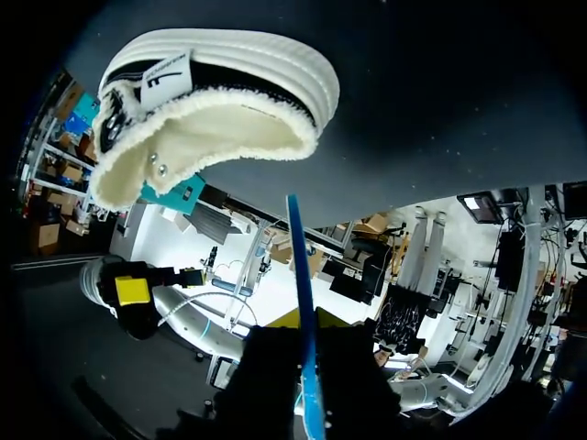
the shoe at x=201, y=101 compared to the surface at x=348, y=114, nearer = shoe at x=201, y=101
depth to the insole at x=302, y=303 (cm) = 8.5
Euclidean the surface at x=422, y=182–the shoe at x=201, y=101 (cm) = 18.4
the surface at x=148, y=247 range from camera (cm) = 302.7
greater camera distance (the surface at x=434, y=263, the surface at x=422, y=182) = surface at x=434, y=263
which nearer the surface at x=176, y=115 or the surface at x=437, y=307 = surface at x=176, y=115
